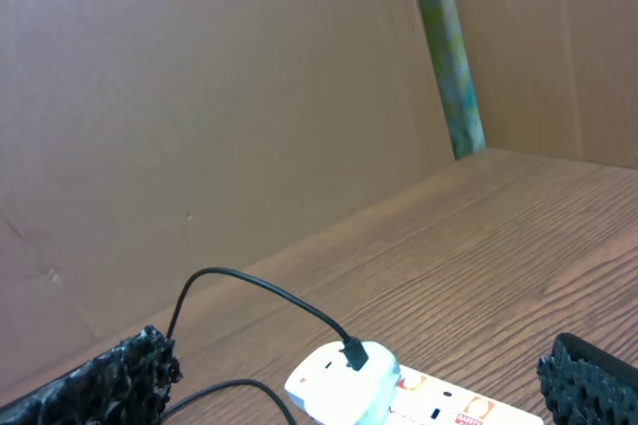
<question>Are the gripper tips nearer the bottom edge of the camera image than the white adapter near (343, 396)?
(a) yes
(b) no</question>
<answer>(b) no</answer>
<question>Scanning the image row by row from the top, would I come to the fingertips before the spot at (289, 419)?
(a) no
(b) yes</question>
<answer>(b) yes</answer>
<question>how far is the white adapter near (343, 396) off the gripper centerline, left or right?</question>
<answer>16 mm to the left</answer>
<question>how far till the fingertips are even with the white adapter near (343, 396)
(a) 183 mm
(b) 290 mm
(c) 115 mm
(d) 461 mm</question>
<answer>(c) 115 mm</answer>
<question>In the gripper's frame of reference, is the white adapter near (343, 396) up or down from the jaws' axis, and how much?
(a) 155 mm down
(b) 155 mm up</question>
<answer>(a) 155 mm down</answer>
